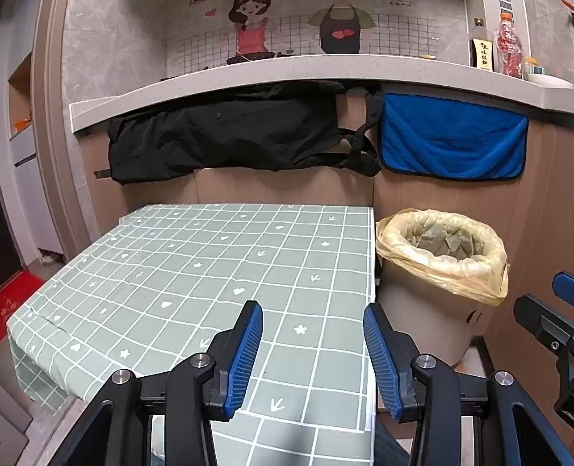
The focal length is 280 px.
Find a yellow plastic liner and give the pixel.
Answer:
(442, 256)

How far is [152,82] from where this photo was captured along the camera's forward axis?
1.038 m

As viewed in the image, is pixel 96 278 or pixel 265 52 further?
pixel 265 52

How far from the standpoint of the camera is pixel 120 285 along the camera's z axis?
38.9cm

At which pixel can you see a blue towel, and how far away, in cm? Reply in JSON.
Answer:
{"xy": [451, 144], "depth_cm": 47.7}

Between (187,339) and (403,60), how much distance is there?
1.913 feet

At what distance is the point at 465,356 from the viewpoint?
26.94 inches

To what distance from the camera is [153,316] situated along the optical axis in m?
0.325

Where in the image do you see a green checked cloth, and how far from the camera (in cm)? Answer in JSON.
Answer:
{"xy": [203, 274], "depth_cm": 40.8}

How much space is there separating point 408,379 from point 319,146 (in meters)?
0.536

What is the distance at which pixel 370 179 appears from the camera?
567mm

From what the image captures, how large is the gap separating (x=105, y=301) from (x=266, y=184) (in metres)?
0.428

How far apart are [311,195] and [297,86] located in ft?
0.800

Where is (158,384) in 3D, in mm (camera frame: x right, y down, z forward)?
(-42, 47, 70)

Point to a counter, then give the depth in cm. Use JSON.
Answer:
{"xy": [310, 68], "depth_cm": 47.5}

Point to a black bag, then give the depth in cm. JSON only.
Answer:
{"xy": [229, 135], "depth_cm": 56.4}

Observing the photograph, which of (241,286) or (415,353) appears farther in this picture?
(241,286)

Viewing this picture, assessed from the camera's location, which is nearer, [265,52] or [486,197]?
[486,197]

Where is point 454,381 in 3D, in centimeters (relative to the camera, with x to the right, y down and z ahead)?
(4.7, 4.3, 6.0)

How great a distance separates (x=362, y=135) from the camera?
0.478m

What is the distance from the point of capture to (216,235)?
1.728 ft

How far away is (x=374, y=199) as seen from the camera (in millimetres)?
584
